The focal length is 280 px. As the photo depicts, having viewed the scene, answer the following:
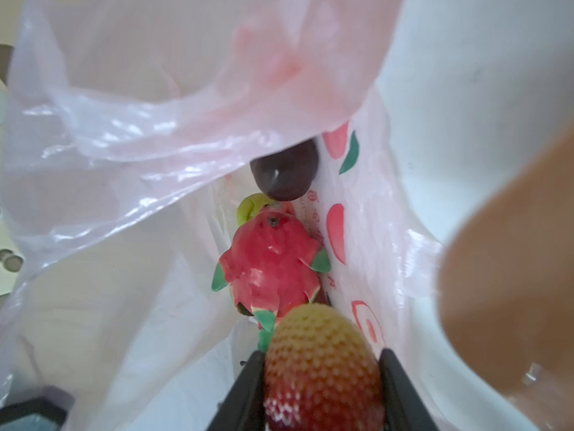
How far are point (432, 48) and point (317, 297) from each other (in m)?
0.246

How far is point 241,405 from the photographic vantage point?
2.80 inches

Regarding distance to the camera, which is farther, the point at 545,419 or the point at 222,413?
the point at 545,419

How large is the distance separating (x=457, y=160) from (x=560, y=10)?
1.96 inches

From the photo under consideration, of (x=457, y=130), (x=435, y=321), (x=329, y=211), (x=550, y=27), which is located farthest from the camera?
(x=329, y=211)

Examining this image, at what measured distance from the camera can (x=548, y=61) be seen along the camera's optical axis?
2.75 inches

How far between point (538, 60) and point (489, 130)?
0.075ft

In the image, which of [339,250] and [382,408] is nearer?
[382,408]

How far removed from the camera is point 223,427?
6.6 centimetres

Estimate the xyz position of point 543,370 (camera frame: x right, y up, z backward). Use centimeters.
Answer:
(10.6, -6.0, -10.5)

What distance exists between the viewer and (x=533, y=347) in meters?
0.106

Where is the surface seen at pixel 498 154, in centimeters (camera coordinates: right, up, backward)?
(7.5, 2.0, -9.1)

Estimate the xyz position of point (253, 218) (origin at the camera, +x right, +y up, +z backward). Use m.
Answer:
(-0.031, -0.002, -0.274)

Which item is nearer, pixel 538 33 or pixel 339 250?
pixel 538 33

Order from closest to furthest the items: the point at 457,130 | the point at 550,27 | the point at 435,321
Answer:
the point at 550,27 < the point at 457,130 < the point at 435,321

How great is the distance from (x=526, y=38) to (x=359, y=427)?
0.110m

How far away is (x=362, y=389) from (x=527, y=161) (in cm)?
8.4

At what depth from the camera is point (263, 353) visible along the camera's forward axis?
0.088 meters

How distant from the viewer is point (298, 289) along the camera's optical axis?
0.878 feet

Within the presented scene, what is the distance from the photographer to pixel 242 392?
76mm

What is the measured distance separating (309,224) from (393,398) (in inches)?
8.38

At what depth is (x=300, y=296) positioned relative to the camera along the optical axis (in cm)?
27.0

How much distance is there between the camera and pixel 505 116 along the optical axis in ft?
0.276
